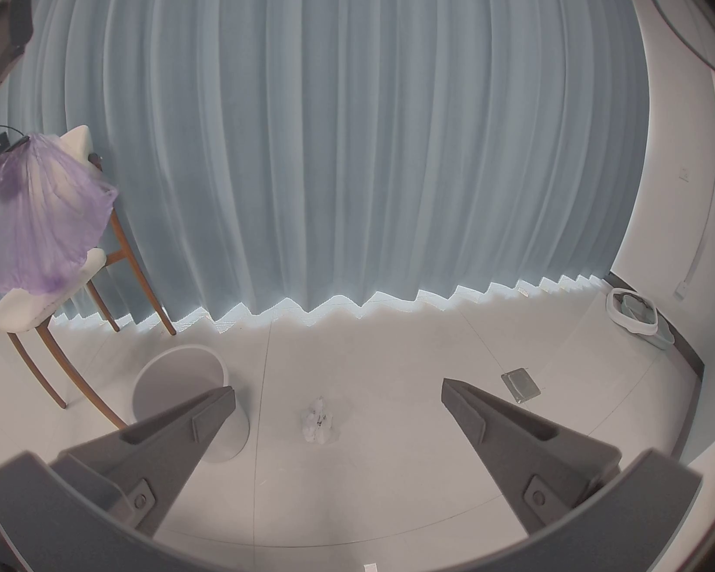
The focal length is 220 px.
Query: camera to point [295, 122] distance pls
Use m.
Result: 0.499 m
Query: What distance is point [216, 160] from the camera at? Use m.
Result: 0.528 m
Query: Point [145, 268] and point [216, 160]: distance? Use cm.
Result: 48.9 cm
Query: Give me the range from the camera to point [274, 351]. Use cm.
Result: 73.0 cm
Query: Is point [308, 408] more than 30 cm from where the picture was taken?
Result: yes
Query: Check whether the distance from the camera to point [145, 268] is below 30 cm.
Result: no
